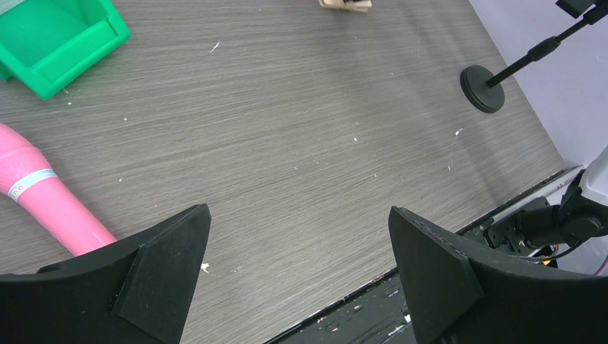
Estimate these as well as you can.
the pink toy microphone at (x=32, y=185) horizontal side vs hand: Left
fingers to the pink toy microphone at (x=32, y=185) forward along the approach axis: 8 cm
